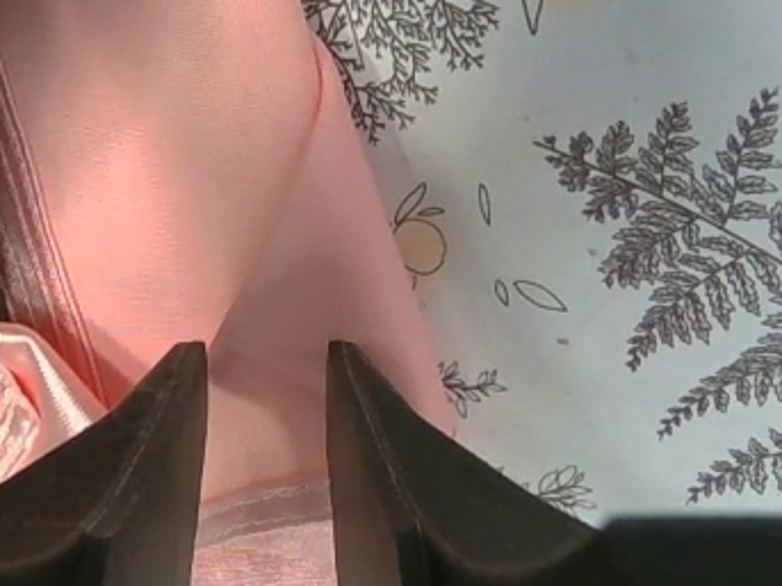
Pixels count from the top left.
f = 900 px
Query: Compute the lateral displacement of the cloth seen at 176,192 from the center of the fingertips. (in mm) Just the number. Use signs: + is left.
Result: 17
Query: How far forward, along the gripper's axis, is the cloth seen at 176,192 from the tips of the jaws? (in mm) Just the number.
Result: 34
